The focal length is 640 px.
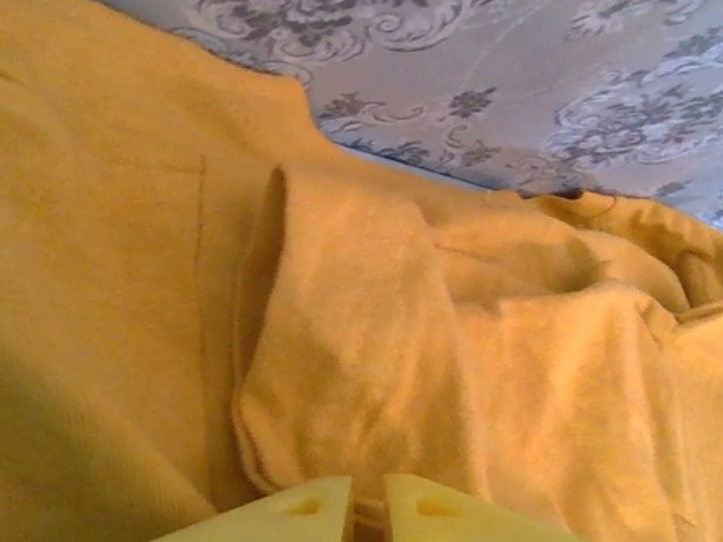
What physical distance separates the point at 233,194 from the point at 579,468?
0.343 feet

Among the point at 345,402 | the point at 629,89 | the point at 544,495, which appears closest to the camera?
the point at 345,402

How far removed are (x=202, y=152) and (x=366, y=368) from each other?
0.05 metres

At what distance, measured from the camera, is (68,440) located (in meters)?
0.08

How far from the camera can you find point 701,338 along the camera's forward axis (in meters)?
0.20

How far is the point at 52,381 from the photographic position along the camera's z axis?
81 mm

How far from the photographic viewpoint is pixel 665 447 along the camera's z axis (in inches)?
6.87

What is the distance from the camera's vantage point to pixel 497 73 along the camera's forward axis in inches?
5.97

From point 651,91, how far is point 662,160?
5.1 cm

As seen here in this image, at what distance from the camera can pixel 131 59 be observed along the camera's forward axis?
0.11 m

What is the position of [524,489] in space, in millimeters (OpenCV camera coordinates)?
(36, 48, 139)

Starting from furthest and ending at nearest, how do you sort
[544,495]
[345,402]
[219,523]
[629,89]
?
[629,89], [544,495], [345,402], [219,523]

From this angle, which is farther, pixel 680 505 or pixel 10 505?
pixel 680 505

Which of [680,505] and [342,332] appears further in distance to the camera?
[680,505]

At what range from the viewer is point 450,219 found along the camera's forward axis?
166 mm

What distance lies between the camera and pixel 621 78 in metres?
0.16

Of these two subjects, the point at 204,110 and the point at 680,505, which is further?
the point at 680,505

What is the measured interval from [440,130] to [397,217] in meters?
0.07

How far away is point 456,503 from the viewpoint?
7.9 cm

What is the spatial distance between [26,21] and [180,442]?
0.07 meters

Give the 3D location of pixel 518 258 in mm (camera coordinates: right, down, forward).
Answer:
(43, -4, 175)

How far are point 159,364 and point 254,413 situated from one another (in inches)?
0.63

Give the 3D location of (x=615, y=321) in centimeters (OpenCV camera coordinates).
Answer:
(6.9, 1.4, 17.3)
